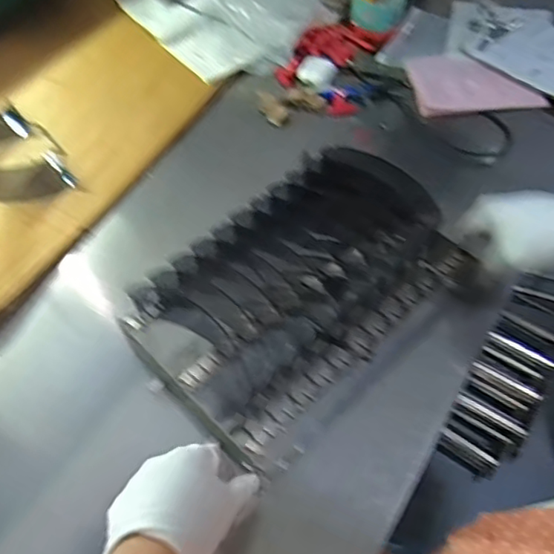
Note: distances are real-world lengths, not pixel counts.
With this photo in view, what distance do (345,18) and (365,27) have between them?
3.5 centimetres

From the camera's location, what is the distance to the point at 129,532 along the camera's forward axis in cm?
38.4

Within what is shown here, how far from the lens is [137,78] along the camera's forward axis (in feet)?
2.806

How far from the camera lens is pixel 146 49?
0.876m

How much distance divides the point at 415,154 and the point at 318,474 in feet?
1.483

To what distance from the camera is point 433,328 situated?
28.58 inches

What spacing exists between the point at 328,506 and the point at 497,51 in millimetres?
696

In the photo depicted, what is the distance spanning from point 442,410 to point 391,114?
429mm

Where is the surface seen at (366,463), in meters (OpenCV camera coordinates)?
(0.083, 0.174, 0.549)

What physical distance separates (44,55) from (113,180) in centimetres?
22.9

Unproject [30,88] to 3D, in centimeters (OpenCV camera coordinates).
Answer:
(-33.9, -26.0, 81.2)

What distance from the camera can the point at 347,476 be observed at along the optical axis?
54.5cm

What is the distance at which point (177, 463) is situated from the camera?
1.400 feet

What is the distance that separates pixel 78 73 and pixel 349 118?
1.278 feet

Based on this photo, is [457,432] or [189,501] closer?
[189,501]

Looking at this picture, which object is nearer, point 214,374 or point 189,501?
point 189,501

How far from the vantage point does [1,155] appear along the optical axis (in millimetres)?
746

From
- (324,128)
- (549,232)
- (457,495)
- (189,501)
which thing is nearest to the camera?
(189,501)

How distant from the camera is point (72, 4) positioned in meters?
0.864

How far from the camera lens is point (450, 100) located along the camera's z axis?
81.5 centimetres

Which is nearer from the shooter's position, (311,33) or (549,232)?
(549,232)

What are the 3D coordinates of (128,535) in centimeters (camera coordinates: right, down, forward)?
(-9.7, 16.8, 38.3)

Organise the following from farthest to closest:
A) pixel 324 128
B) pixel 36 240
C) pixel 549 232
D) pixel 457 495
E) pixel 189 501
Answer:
pixel 457 495
pixel 324 128
pixel 36 240
pixel 549 232
pixel 189 501
